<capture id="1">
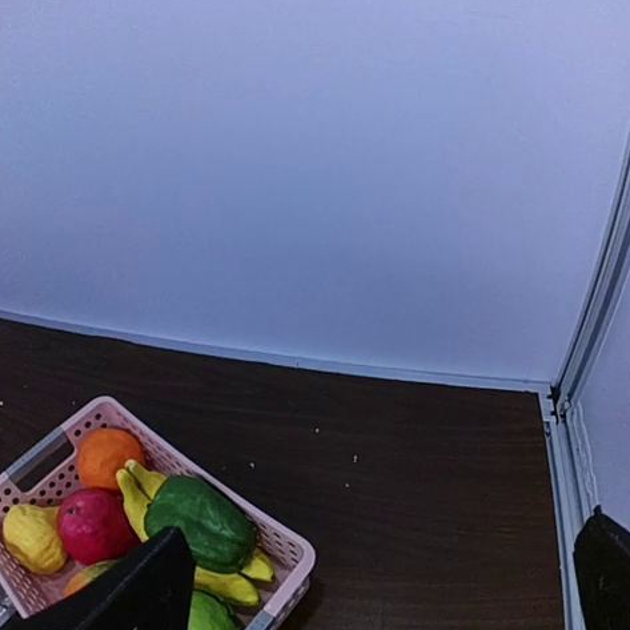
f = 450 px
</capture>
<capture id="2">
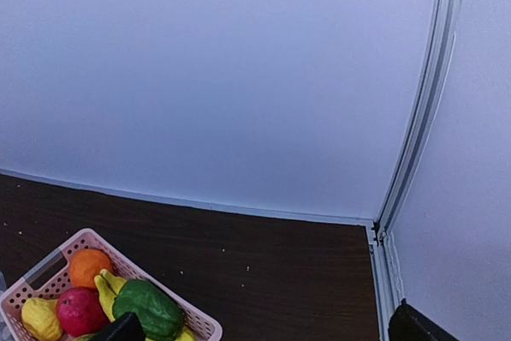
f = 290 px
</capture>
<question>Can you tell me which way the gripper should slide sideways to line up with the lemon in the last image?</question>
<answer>left</answer>
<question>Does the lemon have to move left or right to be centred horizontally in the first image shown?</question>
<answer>right</answer>
